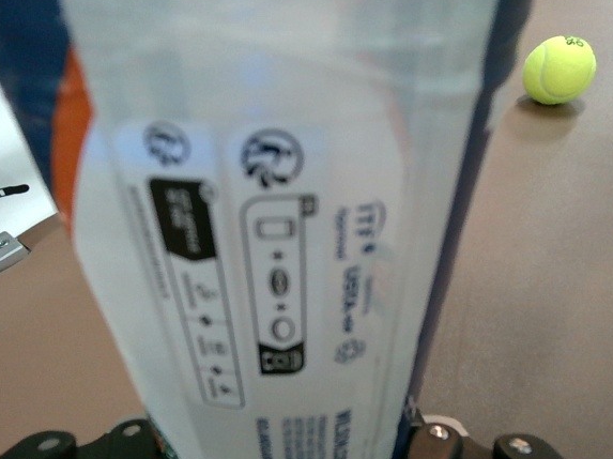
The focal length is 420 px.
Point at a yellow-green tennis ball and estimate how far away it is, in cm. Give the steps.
Location: (560, 69)
Edge pixels: (539, 46), (579, 94)
Size in pixels = √((579 - 539)² + (94 - 46)²) = 62 px
Physical size ≈ 6.3 cm
Depth = focal length × physical size / size in pixels = 420 × 6.3 / 62 = 42.7 cm
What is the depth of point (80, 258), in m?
0.061
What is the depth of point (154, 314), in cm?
6.2
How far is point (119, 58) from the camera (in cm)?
4.4
